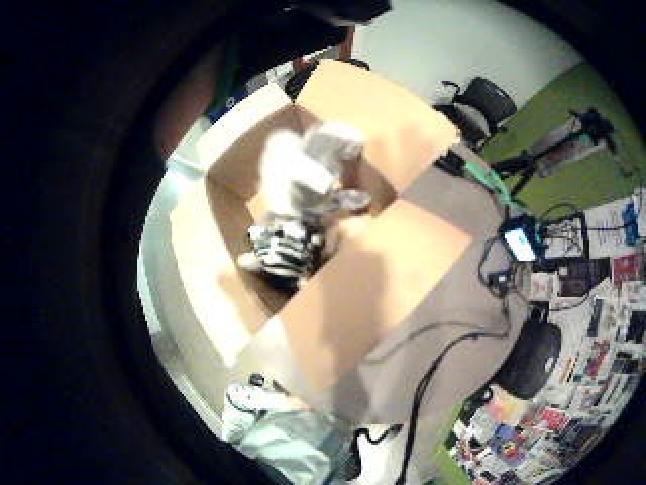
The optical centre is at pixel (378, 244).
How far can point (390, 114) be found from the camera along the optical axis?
0.453ft

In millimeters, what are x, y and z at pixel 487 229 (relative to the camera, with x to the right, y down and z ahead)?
(295, -41, 385)

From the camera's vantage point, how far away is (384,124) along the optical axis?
0.460ft

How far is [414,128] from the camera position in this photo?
136 millimetres

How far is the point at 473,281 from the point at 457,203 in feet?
0.655

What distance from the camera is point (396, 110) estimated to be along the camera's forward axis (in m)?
0.136

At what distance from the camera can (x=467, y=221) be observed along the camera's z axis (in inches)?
14.83

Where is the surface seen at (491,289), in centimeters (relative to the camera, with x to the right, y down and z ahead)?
(29.6, 11.9, 35.9)

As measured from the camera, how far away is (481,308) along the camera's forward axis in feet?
1.143

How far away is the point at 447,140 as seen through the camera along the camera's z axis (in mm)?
131

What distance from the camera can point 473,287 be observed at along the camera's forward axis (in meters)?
0.353

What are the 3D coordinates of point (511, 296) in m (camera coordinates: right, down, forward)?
(0.398, 0.154, 0.373)

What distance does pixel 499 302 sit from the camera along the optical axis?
0.363 meters
